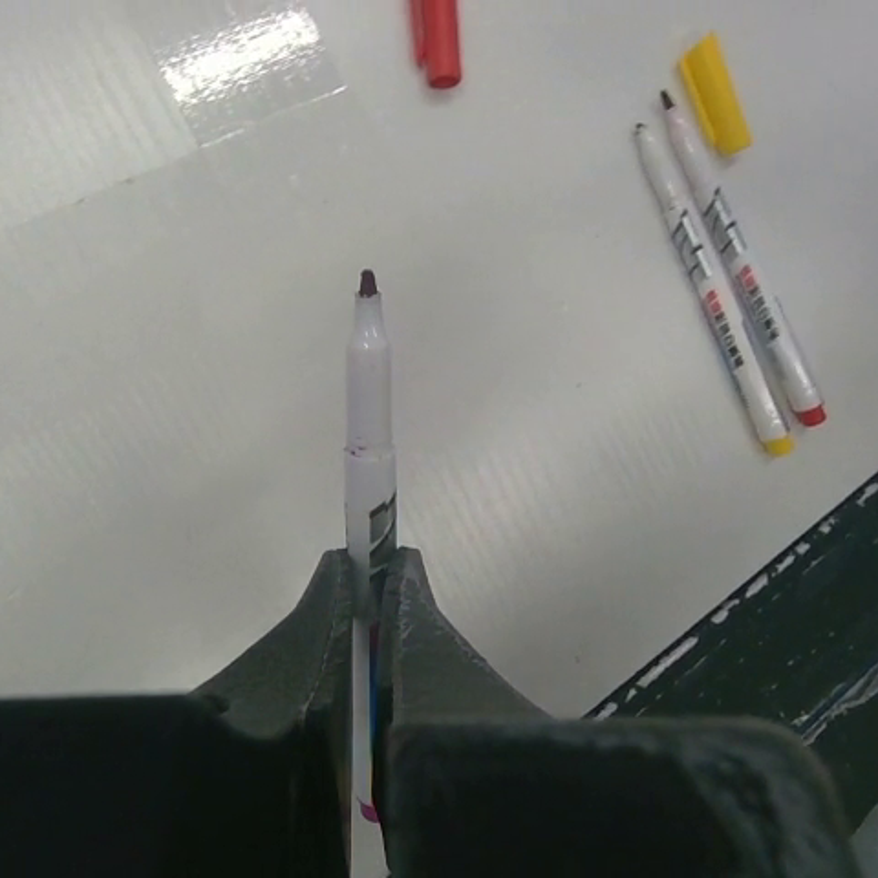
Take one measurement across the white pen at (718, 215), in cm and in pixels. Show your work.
True size ≈ 13.5 cm
Opposite edges: (660, 92), (817, 423)
Apparent size = √((817 - 660)² + (423 - 92)²) = 366 px
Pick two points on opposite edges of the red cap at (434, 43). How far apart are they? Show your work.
True size ≈ 1.3 cm
Opposite edges: (413, 45), (457, 42)
Apparent size = √((457 - 413)² + (45 - 42)²) = 44 px
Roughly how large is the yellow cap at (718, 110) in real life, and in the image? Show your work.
True size ≈ 3.9 cm
Opposite edges: (695, 45), (733, 152)
Apparent size = √((733 - 695)² + (152 - 45)²) = 114 px
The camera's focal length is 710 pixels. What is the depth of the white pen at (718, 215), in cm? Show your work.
Distance from the camera = focal length · true size / apparent size = 710 · 13.5 / 366 = 26.2 cm
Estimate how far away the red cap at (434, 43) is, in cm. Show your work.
Distance from the camera = focal length · true size / apparent size = 710 · 1.3 / 44 = 21.0 cm
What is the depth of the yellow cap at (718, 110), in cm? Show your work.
Distance from the camera = focal length · true size / apparent size = 710 · 3.9 / 114 = 24.3 cm
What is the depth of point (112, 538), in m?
0.188
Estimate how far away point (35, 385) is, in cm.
18.1
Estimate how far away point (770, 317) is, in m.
0.262
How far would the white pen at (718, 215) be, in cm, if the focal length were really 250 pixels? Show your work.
Distance from the camera = focal length · true size / apparent size = 250 · 13.5 / 366 = 9.2 cm
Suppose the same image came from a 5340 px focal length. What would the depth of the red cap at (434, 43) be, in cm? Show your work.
Distance from the camera = focal length · true size / apparent size = 5340 · 1.3 / 44 = 157.8 cm
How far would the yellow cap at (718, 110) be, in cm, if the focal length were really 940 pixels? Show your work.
Distance from the camera = focal length · true size / apparent size = 940 · 3.9 / 114 = 32.2 cm
